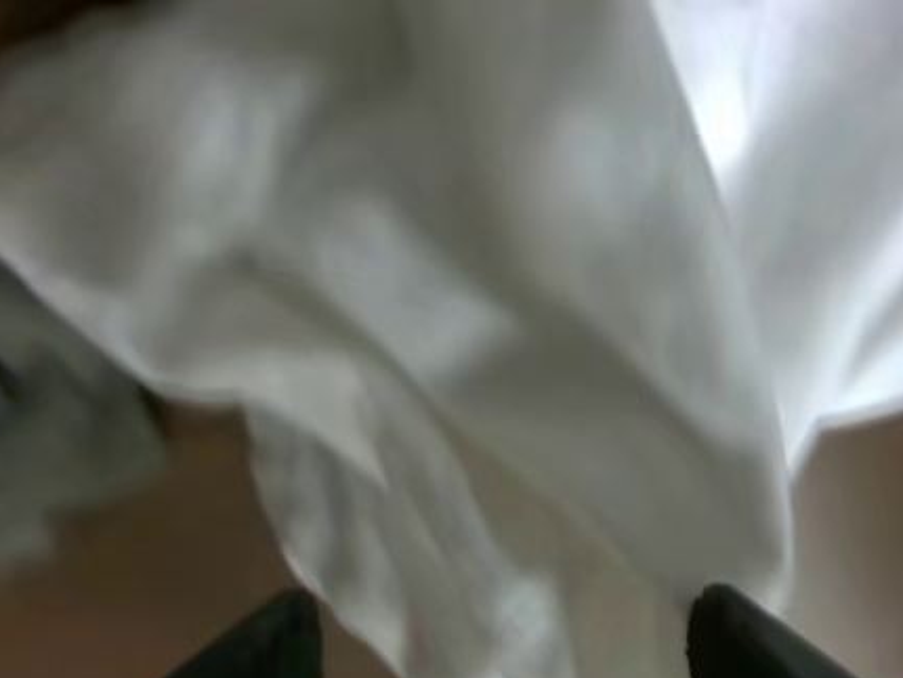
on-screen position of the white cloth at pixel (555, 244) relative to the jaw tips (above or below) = above
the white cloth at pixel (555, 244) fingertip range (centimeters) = 9
